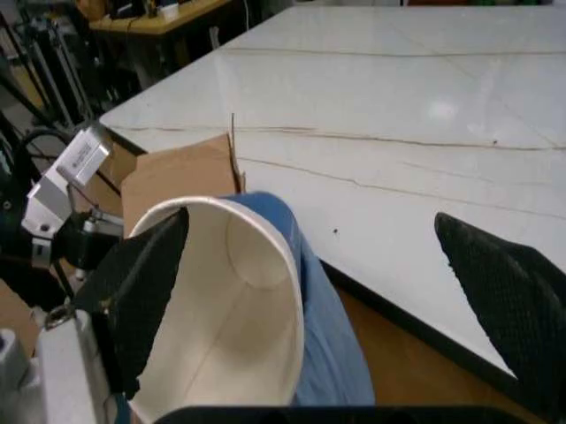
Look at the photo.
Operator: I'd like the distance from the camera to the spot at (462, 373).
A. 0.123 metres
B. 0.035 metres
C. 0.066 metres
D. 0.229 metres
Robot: D. 0.229 metres
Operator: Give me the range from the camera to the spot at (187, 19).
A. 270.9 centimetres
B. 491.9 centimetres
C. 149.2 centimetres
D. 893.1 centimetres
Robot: C. 149.2 centimetres
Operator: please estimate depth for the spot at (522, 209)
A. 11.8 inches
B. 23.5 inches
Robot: A. 11.8 inches
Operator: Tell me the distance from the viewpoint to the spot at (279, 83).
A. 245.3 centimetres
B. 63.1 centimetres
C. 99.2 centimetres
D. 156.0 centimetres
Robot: B. 63.1 centimetres
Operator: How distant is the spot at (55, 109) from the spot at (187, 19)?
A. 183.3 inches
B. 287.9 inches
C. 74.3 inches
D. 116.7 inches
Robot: C. 74.3 inches
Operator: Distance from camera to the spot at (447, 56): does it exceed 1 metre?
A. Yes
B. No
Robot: B. No
